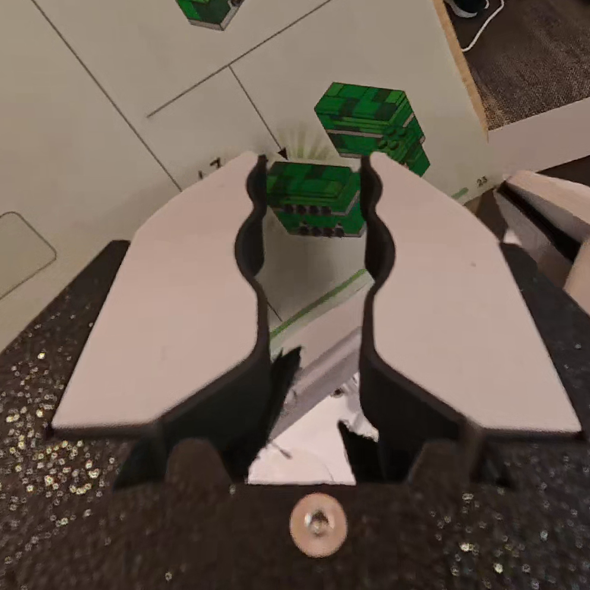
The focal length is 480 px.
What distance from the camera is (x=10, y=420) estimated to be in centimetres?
6.9

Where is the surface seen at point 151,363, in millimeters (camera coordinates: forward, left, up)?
(75, 21, -9)

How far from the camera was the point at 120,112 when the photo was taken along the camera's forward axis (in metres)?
0.119

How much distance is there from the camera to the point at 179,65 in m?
0.119

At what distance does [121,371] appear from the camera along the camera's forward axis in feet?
0.244

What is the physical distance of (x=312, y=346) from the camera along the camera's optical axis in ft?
0.546

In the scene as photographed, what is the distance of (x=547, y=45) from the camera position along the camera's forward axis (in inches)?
54.67

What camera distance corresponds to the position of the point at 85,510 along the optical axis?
58mm

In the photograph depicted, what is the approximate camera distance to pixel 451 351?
75mm

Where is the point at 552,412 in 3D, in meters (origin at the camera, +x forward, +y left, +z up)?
(0.068, -0.035, -0.015)

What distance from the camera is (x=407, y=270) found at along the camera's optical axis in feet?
0.288

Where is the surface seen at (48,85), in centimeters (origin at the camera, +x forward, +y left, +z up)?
(11.0, 6.0, 5.2)
